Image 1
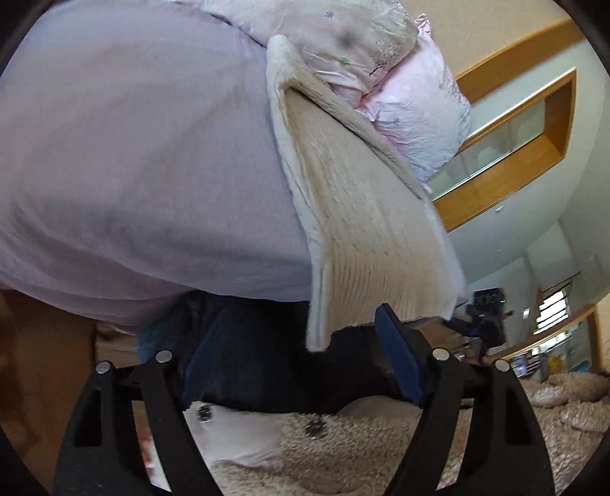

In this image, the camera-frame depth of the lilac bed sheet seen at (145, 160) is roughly 75 millimetres.
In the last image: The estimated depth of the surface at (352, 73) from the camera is 400 millimetres.
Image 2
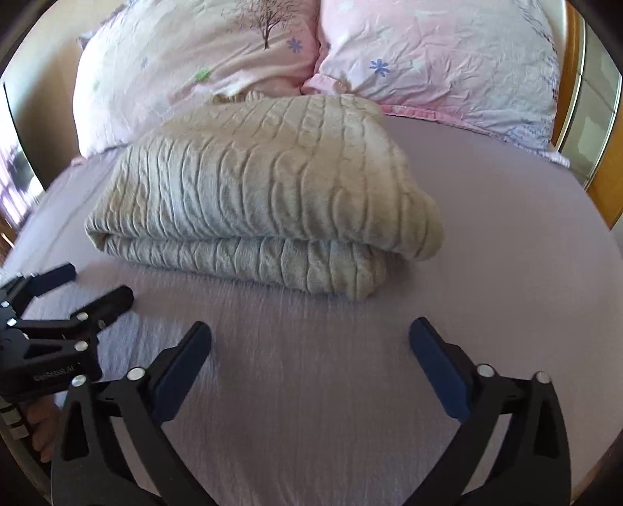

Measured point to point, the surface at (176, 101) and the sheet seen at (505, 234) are 422 millimetres apart.
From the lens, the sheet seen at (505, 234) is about 140 millimetres away.
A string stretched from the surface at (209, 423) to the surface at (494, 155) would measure 380 millimetres.
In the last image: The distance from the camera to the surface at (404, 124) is 264 millimetres.
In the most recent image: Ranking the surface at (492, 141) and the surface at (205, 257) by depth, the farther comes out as the surface at (492, 141).
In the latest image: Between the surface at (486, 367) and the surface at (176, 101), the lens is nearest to the surface at (486, 367).
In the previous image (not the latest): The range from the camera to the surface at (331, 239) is 135 millimetres.
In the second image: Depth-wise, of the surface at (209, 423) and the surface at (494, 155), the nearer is the surface at (209, 423).
